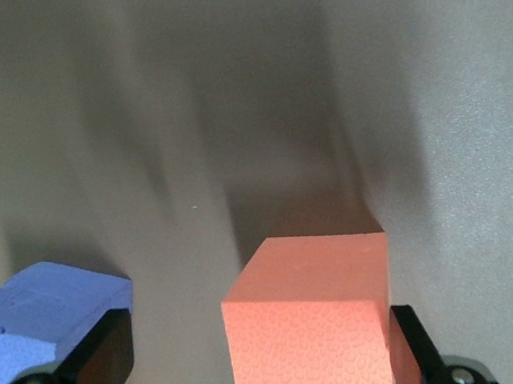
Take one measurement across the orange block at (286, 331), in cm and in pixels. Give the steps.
True span ≈ 5.8 cm
Opposite edges: (227, 334), (386, 326)
Span in pixels = sqrt((386 - 227)^2 + (334 - 326)^2) = 159 px
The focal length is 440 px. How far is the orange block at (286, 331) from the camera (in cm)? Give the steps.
Distance = focal length * true span / span in pixels = 440 * 5.8 / 159 = 16.1 cm
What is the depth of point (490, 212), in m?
0.190
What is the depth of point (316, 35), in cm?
19.0
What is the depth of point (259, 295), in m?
0.161
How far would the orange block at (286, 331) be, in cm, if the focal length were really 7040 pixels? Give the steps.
Distance = focal length * true span / span in pixels = 7040 * 5.8 / 159 = 256.8 cm
